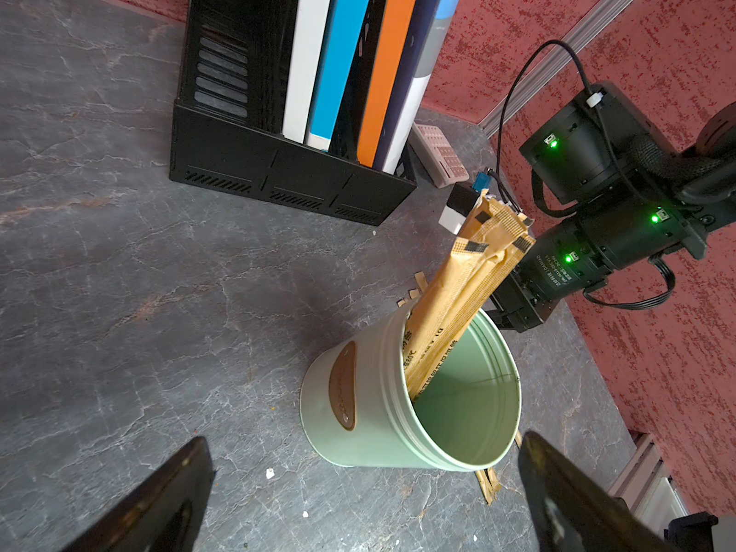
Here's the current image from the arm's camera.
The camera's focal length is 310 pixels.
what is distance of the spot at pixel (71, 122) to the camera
Somewhere near 27.6 centimetres.
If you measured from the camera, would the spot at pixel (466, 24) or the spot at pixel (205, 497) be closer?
the spot at pixel (205, 497)
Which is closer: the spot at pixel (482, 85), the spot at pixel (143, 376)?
The spot at pixel (143, 376), I think.
